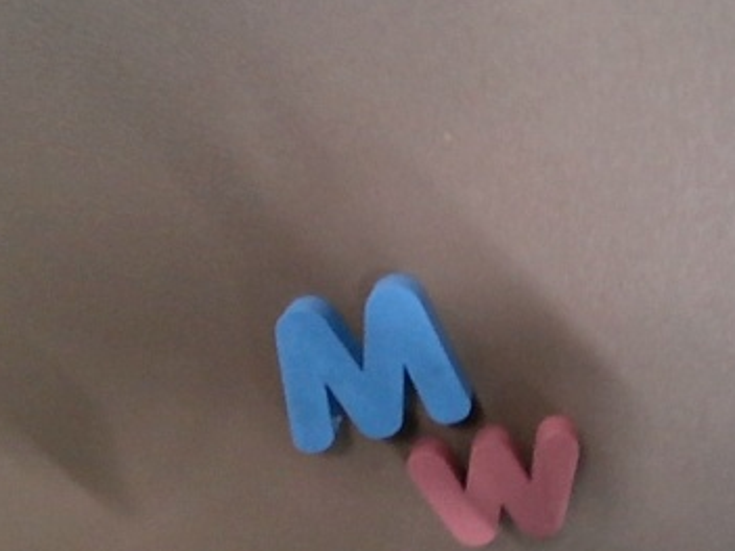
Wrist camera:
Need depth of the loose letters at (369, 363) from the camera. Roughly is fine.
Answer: 16 cm
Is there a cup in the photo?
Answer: No, there is no cup in view.
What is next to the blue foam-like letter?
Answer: A smaller pinkish-red letter
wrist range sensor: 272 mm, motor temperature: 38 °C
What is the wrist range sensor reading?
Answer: The wrist range sensor reads 272 mm.
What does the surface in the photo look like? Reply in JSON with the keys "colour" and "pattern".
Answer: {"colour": "grey-brown", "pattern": "plain"}
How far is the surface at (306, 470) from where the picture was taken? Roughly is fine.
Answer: 18 cm
